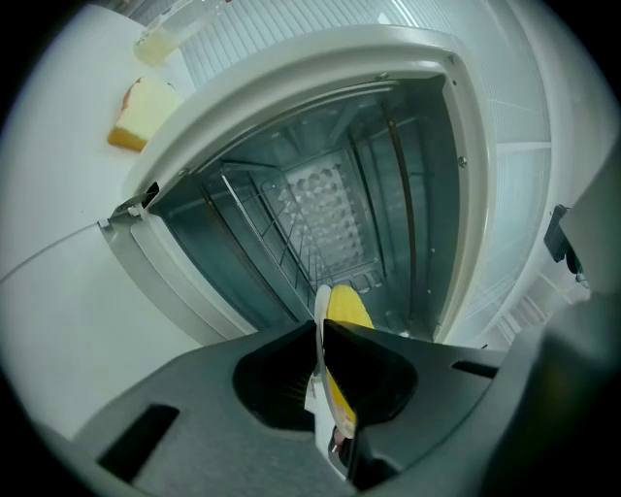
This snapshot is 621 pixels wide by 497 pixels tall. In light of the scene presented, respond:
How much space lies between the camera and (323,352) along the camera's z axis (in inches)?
3.83

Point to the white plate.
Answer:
[319, 299]

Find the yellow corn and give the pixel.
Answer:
[347, 310]

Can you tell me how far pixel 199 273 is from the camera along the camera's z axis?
9.9 centimetres

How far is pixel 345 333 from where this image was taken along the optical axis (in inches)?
3.01

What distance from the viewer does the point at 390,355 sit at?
49mm

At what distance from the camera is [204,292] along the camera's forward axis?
0.10 meters

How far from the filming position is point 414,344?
0.173 ft

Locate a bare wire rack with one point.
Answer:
(277, 248)
